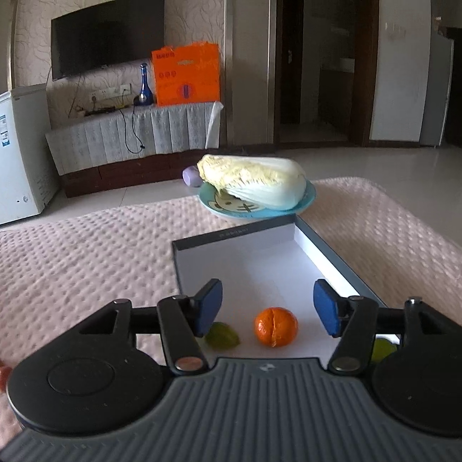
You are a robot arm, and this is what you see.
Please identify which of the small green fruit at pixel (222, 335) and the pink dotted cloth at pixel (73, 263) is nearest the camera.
the small green fruit
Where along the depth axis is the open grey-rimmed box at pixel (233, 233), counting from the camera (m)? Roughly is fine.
0.34 m
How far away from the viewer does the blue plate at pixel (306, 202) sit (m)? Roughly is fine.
0.43 m
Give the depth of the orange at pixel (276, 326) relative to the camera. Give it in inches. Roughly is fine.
9 in
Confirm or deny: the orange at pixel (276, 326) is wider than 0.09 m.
no
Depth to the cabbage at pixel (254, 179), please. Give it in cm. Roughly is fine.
42 cm
